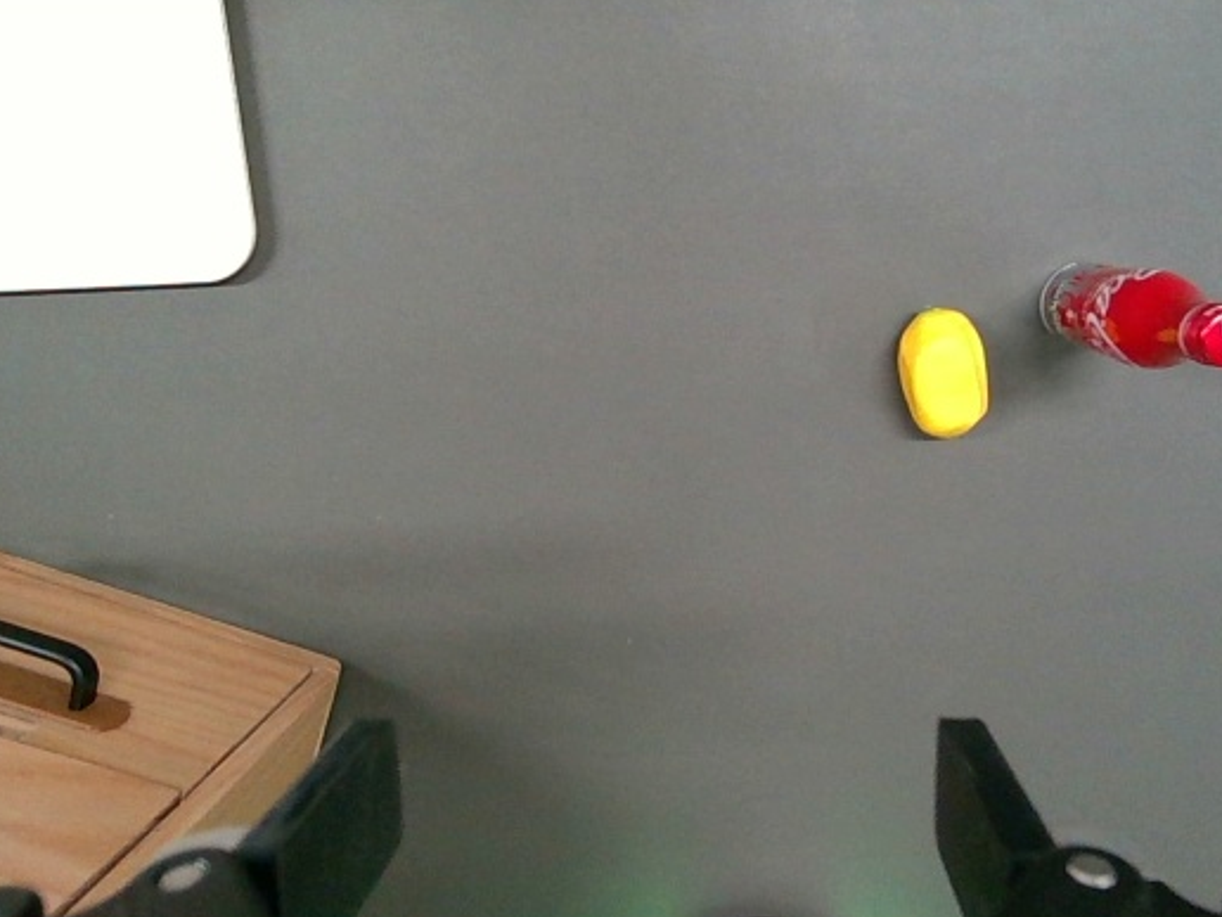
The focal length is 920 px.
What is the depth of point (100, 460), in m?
0.60
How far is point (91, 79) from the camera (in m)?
0.55
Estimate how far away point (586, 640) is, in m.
0.63
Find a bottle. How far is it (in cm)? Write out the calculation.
Location: (1142, 316)
Edges: (1145, 366), (1155, 270)
Size in pixels = sqrt((1155 - 1145)^2 + (366 - 270)^2) = 97 px
Physical size ≈ 5.1 cm
Depth = focal length * physical size / size in pixels = 920 * 5.1 / 97 = 48.4 cm
